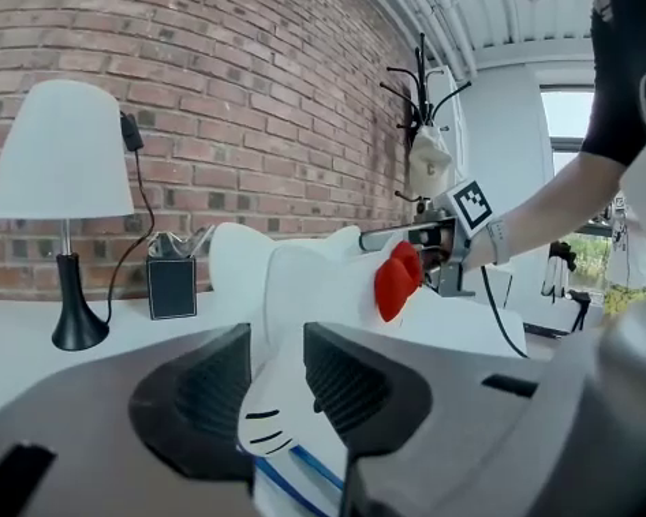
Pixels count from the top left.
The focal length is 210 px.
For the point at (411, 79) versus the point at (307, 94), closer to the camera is the point at (307, 94).
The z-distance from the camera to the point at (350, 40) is 0.668 meters.
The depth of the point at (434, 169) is 0.718 meters.
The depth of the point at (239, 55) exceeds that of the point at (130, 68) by 0.168 meters.
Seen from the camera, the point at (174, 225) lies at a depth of 0.386 meters.
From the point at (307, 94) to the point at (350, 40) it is 0.515 meters.
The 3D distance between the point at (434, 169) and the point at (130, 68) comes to 0.984 meters.
